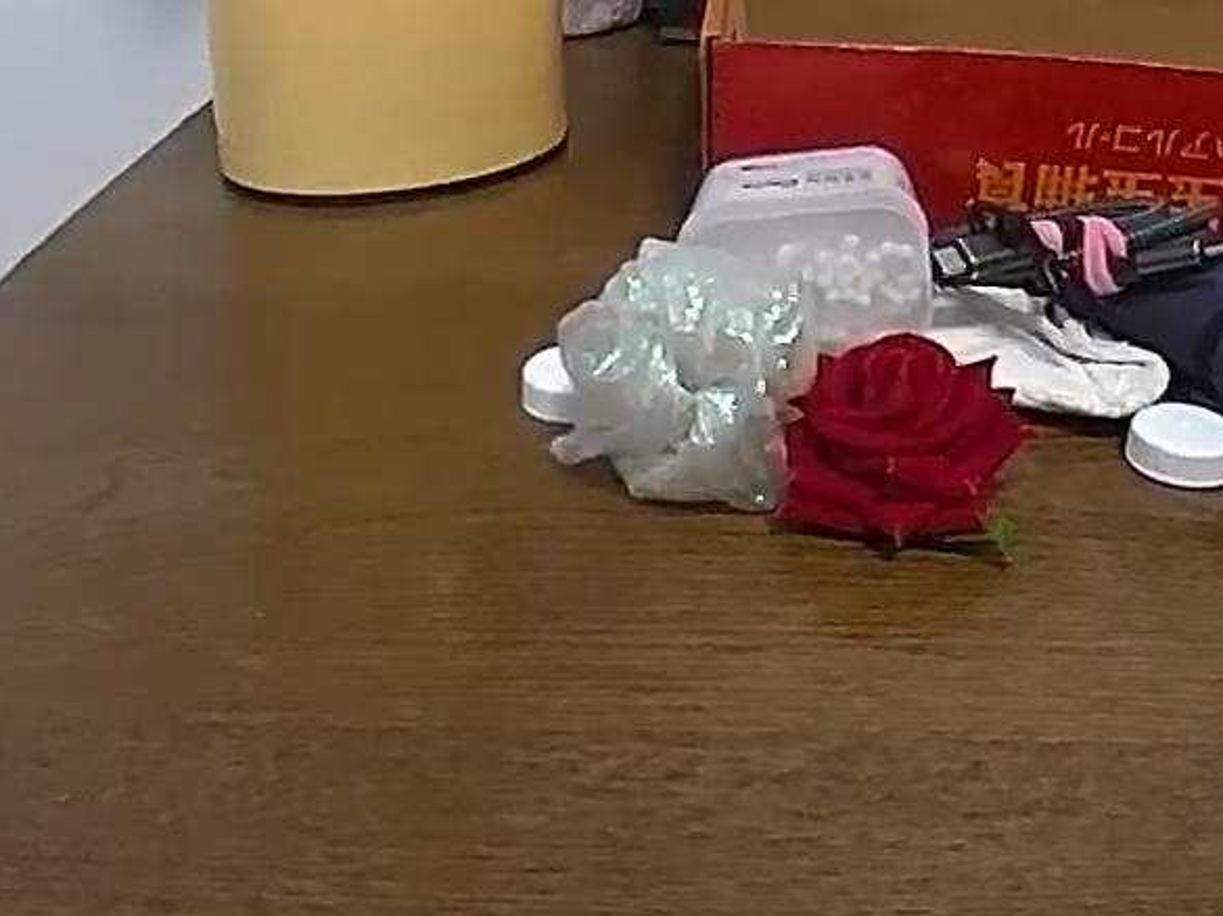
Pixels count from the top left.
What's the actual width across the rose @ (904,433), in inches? Looks like 2.0 inches.
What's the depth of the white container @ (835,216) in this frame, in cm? Close to 38.6 centimeters.
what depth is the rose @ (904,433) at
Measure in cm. It's 33.8 centimeters away.
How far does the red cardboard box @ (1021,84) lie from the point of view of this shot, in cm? 46.7 centimeters from the camera.
